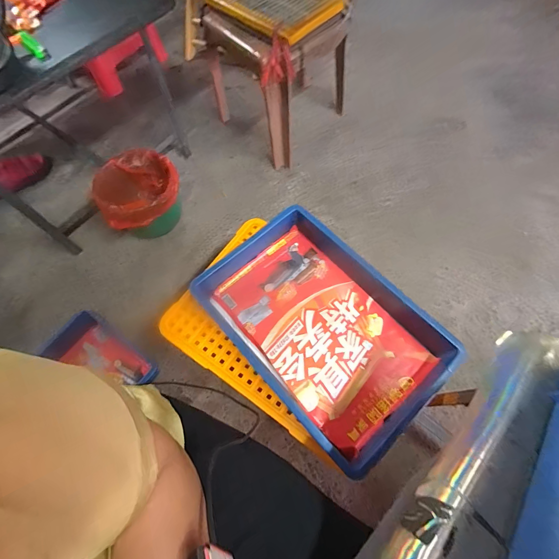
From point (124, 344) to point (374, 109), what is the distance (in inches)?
50.50

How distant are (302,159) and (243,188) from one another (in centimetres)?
25.6

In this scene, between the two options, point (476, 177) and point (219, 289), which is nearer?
point (219, 289)

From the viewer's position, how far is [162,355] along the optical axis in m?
0.847

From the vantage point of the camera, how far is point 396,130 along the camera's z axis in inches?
47.97

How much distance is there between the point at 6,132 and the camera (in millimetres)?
1226

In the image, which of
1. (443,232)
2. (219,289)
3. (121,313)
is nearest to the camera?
(219,289)

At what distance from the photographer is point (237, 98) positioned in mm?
1312

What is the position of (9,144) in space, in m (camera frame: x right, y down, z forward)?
(-1.104, -0.552, 1.239)

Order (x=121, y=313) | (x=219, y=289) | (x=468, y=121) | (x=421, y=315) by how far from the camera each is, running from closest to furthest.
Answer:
(x=421, y=315) < (x=219, y=289) < (x=121, y=313) < (x=468, y=121)

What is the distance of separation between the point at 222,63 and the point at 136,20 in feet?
2.890

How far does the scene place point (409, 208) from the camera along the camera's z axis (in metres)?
1.055

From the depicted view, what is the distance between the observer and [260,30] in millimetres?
802

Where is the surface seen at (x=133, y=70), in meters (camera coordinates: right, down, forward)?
(-0.652, -0.934, 1.351)

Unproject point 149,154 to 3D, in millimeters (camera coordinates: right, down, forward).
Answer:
(-395, -381, 922)

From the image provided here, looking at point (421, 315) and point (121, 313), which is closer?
point (421, 315)

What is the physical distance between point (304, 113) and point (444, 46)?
0.901 metres

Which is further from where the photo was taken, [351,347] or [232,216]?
[232,216]

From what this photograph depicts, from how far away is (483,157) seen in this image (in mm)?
1153

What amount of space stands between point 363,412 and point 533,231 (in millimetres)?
920

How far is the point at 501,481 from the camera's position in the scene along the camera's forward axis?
286 millimetres

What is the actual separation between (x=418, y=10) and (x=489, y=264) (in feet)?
4.994

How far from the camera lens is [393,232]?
3.353ft
